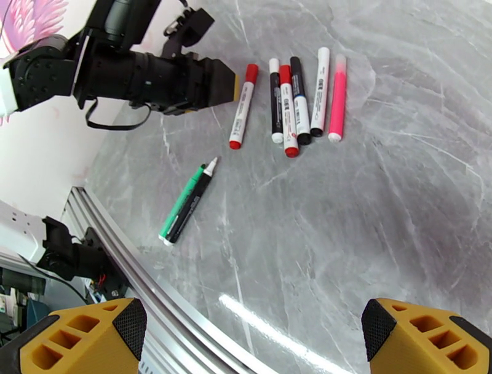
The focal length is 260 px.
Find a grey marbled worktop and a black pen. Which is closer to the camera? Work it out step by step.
Grey marbled worktop: at (344, 203), depth ~ 26.0 cm
Black pen: at (192, 202), depth ~ 34.5 cm
Depths: 26.0 < 34.5
Closer: grey marbled worktop
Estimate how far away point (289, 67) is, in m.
0.34
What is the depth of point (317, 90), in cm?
30.2
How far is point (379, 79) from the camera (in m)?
0.28
